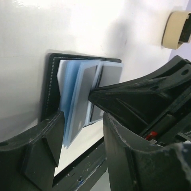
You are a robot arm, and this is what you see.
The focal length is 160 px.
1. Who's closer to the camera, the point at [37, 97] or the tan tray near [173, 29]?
The point at [37, 97].
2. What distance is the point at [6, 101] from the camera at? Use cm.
11.4 cm.
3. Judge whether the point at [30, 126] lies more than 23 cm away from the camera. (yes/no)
No.
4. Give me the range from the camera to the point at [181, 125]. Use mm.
166 mm.
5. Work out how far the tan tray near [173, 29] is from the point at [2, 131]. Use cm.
48.6 cm.
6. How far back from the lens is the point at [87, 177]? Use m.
0.325 m.
